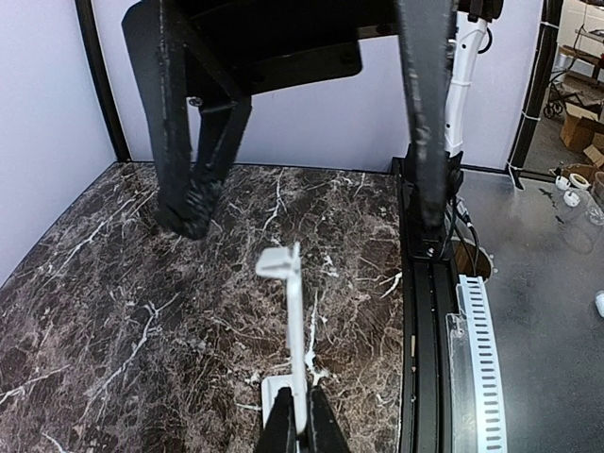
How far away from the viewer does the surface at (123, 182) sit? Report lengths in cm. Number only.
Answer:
68.2
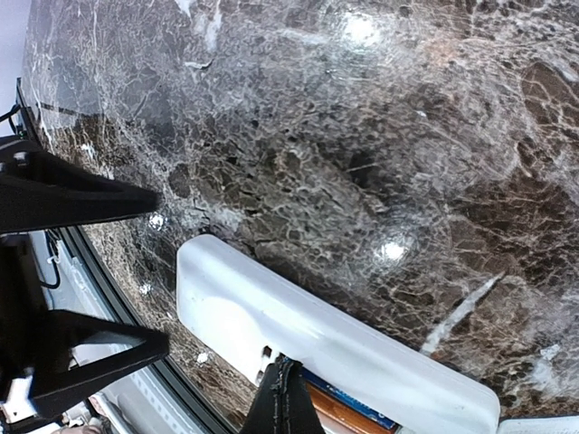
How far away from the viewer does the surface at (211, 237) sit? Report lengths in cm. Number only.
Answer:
12.1
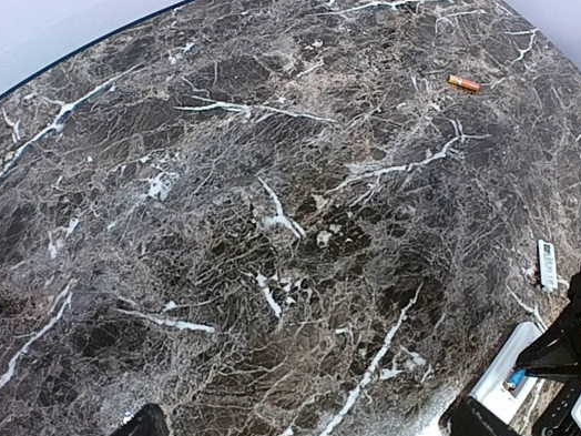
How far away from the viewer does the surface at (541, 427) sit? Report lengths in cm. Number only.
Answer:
16.3
